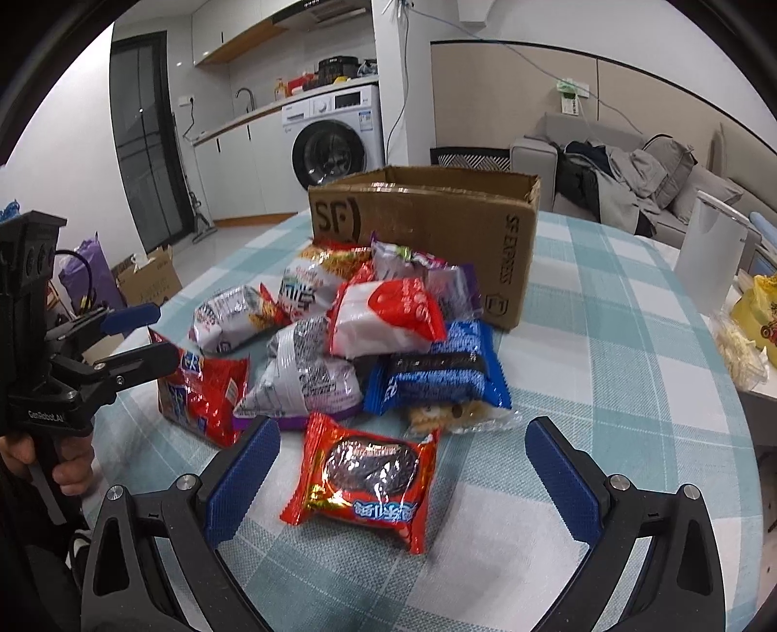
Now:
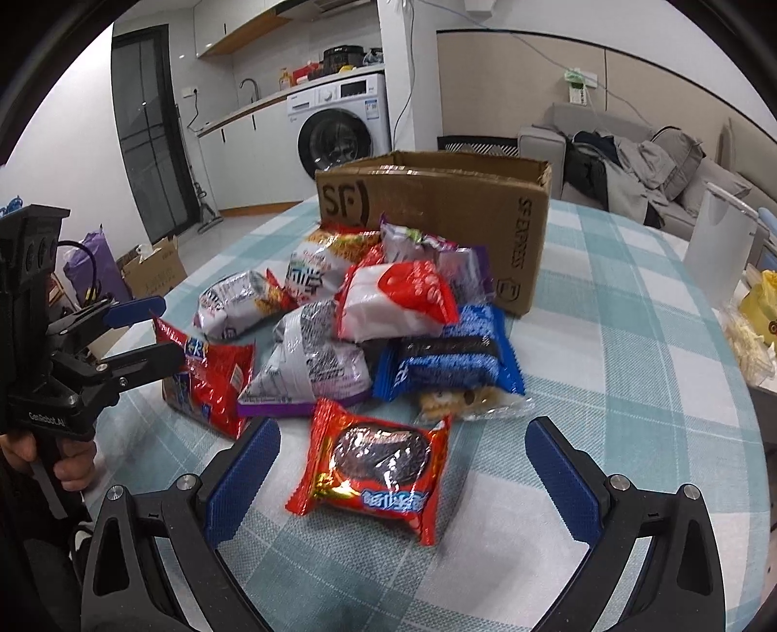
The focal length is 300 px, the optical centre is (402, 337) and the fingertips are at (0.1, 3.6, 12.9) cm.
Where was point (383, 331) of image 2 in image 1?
[373, 348]
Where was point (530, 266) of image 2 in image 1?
[517, 281]
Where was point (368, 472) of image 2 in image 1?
[359, 484]
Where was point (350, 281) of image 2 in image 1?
[341, 298]
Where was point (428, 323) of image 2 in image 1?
[416, 340]
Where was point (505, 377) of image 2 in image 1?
[492, 391]
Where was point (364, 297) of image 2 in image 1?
[354, 315]
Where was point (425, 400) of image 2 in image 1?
[414, 415]
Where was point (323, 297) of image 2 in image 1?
[315, 313]
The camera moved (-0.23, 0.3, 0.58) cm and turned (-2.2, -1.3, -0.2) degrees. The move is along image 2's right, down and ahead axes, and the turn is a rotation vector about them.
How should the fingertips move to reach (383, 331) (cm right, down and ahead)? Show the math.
Match in image 1: (373, 348)
Lens distortion: small
With the camera's turn undone = (373, 348) rotated by (2.2, 1.3, 0.2) degrees = (380, 336)
Parallax in y = 336 - 331 = 5 px, too small to triangulate
Depth by eye ≈ 16.6 cm
Right of the camera = (x - centre x) * depth / focal length = (383 - 402) * 16.6 / 300 = -1.1 cm
Down from the camera = (y - centre y) * depth / focal length = (331 - 337) * 16.6 / 300 = -0.3 cm
From the fingertips = (right, down, depth) - fingertips = (-1.1, -0.3, 16.6) - (0.1, 3.6, 12.9) = (-1.2, -3.9, 3.7) cm
Is that point where the fingertips would close? no
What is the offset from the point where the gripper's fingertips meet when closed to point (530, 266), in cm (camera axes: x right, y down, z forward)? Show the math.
Match in image 1: (517, 281)
Lens distortion: small
With the camera's turn undone = (517, 281) rotated by (2.2, 1.3, 0.2) degrees = (526, 269)
Parallax in x = 526 - 530 = -4 px, too small to triangulate
Depth by eye ≈ 21.7 cm
Right of the camera ≈ 10.1 cm
Down from the camera ≈ -5.6 cm
From the fingertips = (right, down, depth) - fingertips = (10.1, -5.6, 21.7) - (0.1, 3.6, 12.9) = (10.0, -9.2, 8.8) cm
Is that point where the fingertips would close? no
